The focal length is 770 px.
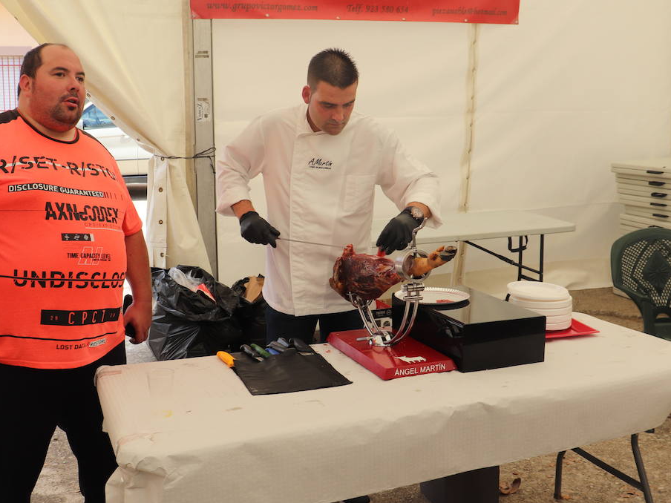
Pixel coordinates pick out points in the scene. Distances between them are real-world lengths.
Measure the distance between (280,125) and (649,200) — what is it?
3833mm

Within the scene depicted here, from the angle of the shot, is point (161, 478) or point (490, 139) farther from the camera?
point (490, 139)

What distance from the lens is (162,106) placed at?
4.57 meters

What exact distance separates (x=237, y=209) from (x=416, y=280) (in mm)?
921

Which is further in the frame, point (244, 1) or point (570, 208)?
point (570, 208)

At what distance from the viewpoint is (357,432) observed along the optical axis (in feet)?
5.85

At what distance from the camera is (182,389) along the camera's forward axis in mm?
1975

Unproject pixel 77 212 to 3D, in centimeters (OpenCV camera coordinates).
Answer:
(-72, -11, 215)

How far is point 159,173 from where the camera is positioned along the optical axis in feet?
15.1

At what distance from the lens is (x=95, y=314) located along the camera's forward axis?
222 cm

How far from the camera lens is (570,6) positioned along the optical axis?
5.59m

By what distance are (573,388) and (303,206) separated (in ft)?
3.94

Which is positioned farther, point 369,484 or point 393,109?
point 393,109

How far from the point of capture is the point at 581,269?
614 centimetres

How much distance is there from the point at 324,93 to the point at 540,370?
115 cm

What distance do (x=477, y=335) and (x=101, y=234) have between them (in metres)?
1.10

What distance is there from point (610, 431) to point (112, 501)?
132 centimetres

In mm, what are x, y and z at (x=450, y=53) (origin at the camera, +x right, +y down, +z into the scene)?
(784, -1357, 5268)

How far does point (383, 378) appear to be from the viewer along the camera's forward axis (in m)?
2.05

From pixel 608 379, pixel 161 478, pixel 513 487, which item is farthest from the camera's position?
pixel 513 487

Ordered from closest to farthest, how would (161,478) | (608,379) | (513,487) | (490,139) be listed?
(161,478) < (608,379) < (513,487) < (490,139)

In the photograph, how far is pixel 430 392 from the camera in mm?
1946

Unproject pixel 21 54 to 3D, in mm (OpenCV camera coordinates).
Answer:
(-5266, -3309, 12876)
